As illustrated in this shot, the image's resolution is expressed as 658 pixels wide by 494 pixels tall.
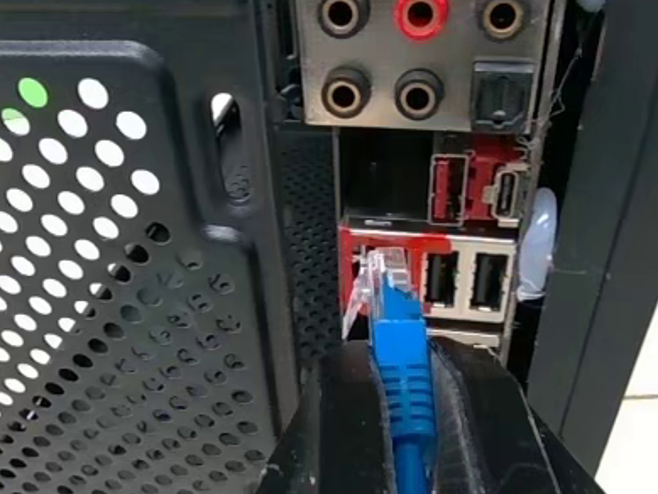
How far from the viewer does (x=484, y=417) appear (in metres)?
0.07

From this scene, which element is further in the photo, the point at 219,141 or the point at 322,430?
the point at 219,141

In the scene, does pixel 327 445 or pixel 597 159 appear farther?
pixel 597 159

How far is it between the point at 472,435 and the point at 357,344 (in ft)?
0.10

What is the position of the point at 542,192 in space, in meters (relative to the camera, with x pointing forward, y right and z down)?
(0.114, 0.036, -0.009)

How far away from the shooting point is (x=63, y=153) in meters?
0.12

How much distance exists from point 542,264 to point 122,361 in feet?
0.30

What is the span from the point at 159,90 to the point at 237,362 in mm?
61

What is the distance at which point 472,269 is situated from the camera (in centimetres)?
12.2

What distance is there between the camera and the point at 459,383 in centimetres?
7.4

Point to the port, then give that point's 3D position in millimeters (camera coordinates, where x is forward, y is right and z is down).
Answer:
(354,257), at (123, 5, 2)

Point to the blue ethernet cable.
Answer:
(403, 378)

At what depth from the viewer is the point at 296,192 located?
4.69 inches

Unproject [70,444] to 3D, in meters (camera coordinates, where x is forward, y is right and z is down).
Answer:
(0.167, -0.066, 0.050)

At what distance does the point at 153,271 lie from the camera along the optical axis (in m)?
0.13

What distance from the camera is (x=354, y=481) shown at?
0.206 feet

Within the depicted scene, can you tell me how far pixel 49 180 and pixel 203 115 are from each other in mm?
32

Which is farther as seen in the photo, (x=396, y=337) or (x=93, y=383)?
(x=93, y=383)

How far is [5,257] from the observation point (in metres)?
0.13
